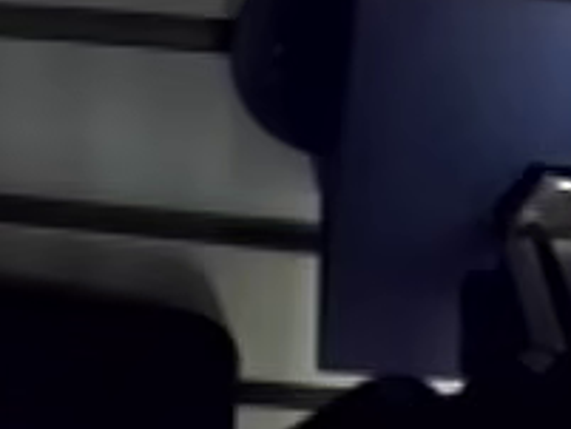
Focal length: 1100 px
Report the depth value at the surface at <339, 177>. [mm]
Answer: About 181 mm.
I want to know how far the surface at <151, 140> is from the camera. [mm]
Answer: About 256 mm.
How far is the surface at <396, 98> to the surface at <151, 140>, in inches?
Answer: About 3.8 in.
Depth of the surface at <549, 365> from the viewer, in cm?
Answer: About 13.6 cm.
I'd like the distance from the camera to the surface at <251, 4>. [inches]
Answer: About 9.1 in.
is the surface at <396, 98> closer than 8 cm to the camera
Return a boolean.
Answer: False
